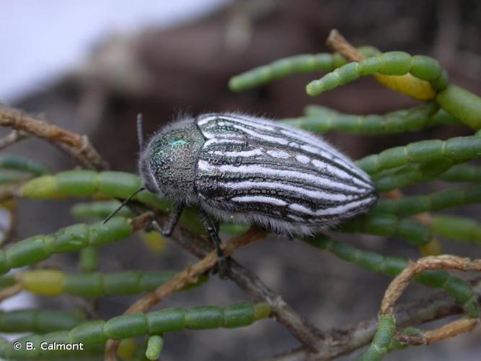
Question: please estimate depth for the beetle at 252,175
Answer: Approx. 8.7 cm

Question: Give me a length estimate for the beetle at 252,175.
Answer: Approx. 2.4 cm

